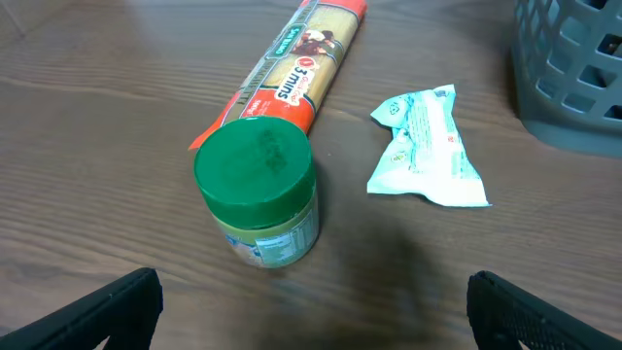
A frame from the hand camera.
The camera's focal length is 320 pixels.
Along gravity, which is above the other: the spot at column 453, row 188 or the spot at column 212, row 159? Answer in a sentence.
Of the spot at column 453, row 188 and the spot at column 212, row 159, the spot at column 212, row 159 is higher.
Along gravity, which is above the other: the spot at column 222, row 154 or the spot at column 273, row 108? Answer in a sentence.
The one that's higher is the spot at column 222, row 154.
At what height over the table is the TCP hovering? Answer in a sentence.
To bring its tips level with the table, the hand must descend 11.4 cm.
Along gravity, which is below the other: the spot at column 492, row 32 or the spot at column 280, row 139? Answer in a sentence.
Of the spot at column 492, row 32 and the spot at column 280, row 139, the spot at column 492, row 32 is lower.
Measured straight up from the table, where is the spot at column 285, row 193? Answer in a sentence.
Measured up from the table, the spot at column 285, row 193 is at 8.0 cm.
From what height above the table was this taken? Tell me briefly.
The camera is 20.9 cm above the table.
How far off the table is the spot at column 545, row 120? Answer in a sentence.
Relative to the table, the height of the spot at column 545, row 120 is 1.9 cm.
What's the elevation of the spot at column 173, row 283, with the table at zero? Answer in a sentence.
The spot at column 173, row 283 is 0.0 cm above the table.
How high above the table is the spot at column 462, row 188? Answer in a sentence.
Relative to the table, the height of the spot at column 462, row 188 is 2.5 cm.
